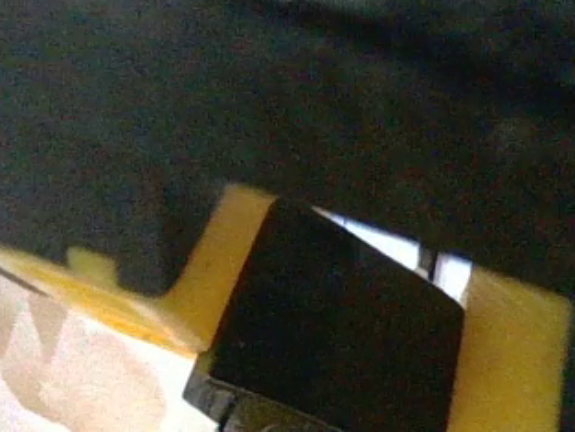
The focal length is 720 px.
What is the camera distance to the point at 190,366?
0.162 metres

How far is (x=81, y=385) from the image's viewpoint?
0.468 ft

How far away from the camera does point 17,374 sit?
0.134 metres

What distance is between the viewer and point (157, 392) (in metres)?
0.154

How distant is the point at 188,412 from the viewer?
0.157m
